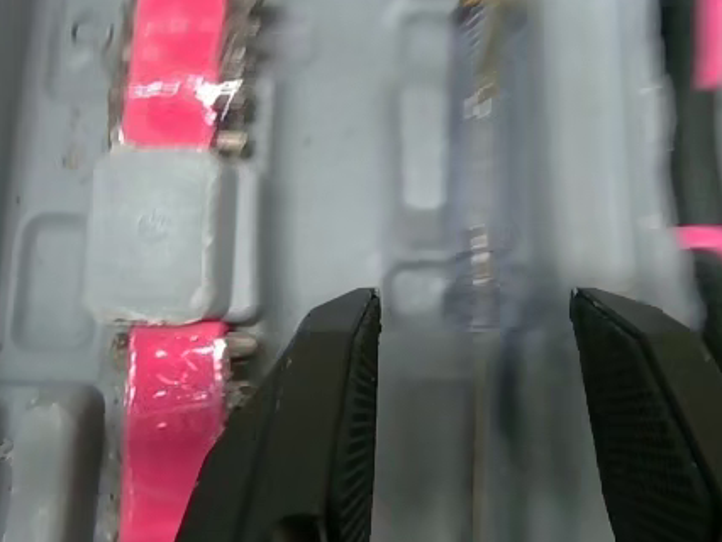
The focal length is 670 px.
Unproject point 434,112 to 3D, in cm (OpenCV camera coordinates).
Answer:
(1.5, -3.2, 13.5)

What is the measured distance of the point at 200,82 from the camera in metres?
0.122

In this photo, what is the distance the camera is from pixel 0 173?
0.130 meters

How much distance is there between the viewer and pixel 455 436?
0.120m

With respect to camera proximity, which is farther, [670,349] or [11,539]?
[11,539]

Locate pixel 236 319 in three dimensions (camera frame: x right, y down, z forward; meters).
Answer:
(-0.021, 0.008, 0.118)

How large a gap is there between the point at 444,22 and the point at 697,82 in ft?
0.170

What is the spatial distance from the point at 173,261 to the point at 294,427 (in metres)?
0.056

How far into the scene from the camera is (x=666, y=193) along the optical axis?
4.62 inches

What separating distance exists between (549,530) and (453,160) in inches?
2.77

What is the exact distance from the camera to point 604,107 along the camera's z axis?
0.119 metres

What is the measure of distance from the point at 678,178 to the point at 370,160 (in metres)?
0.059

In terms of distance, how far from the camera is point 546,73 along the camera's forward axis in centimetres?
12.0

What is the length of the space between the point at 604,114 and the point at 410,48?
1.72 inches

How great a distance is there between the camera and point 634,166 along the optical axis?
0.118 metres

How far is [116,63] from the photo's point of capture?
140 mm

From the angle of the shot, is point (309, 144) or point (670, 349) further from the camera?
point (309, 144)

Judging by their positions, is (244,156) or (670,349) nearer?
(670,349)

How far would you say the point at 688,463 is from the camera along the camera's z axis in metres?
0.061

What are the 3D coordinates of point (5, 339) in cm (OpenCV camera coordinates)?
(-6.6, 1.3, 13.0)
